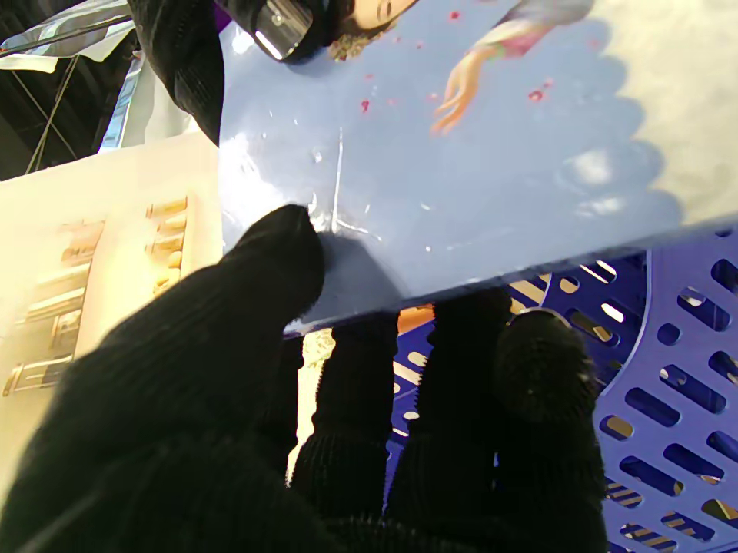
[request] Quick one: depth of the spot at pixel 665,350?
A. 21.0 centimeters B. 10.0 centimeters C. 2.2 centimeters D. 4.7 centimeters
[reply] A. 21.0 centimeters
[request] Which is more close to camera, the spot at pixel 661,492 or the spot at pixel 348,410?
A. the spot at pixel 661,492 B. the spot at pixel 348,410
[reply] B. the spot at pixel 348,410
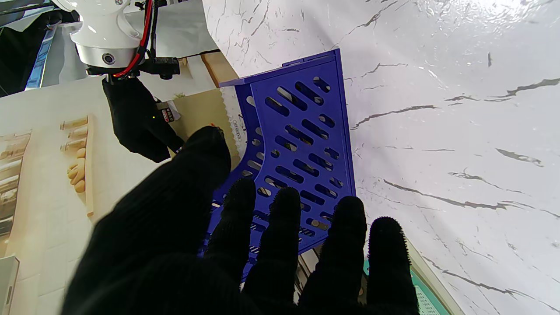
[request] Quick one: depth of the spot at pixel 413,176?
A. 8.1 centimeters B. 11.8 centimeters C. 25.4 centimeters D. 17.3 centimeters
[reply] C. 25.4 centimeters
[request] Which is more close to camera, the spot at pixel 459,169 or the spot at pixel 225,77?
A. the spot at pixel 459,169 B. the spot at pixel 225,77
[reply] A. the spot at pixel 459,169
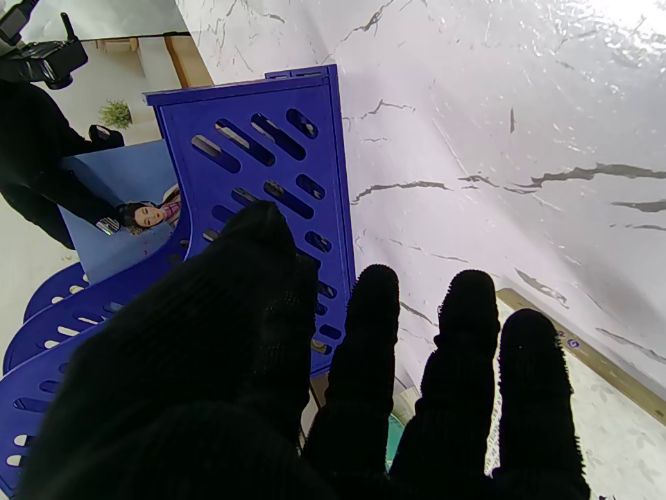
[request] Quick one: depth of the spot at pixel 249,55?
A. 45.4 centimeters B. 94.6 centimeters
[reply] A. 45.4 centimeters
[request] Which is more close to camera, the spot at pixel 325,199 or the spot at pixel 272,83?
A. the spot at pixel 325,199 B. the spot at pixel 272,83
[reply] B. the spot at pixel 272,83
